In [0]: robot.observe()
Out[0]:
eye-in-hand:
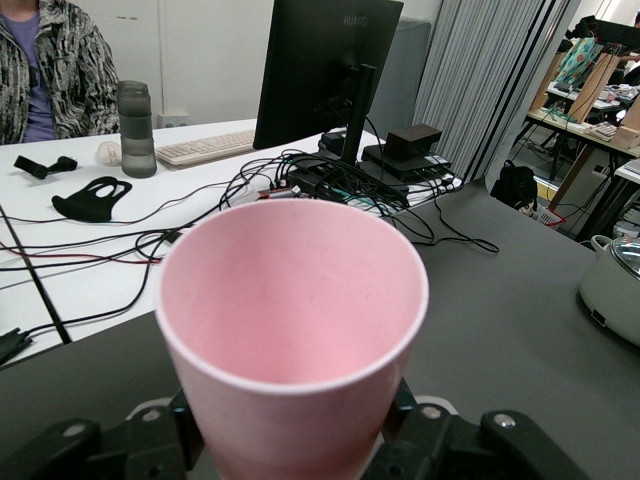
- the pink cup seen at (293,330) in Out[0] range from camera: 15.4 cm
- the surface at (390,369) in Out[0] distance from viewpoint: 8.5 cm
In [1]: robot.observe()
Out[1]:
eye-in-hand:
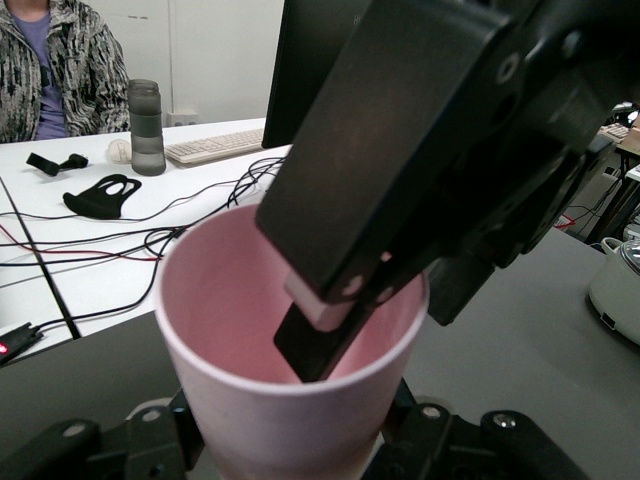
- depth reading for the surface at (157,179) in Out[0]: 95.1 cm
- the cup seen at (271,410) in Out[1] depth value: 7.8 cm
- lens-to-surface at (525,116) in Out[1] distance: 9.4 cm
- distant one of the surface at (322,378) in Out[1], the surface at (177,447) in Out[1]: the surface at (322,378) in Out[1]
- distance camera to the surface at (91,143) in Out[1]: 102.4 cm
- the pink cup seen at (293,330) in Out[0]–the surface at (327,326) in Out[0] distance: 1.4 cm
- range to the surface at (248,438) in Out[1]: 8.9 cm
